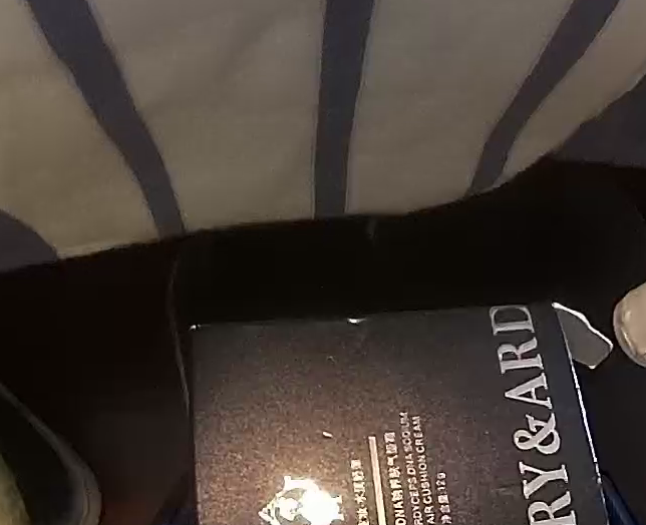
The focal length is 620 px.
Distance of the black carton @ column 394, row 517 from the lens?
9.0 cm
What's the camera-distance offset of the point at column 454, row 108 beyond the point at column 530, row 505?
6.6 cm
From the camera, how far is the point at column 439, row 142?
17.4 cm
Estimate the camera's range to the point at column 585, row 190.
24.5 cm
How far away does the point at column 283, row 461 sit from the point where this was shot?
9.5 cm
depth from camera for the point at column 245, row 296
21.1 cm
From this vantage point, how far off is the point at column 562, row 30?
12.7 cm
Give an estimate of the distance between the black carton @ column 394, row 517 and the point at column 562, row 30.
10.9 cm
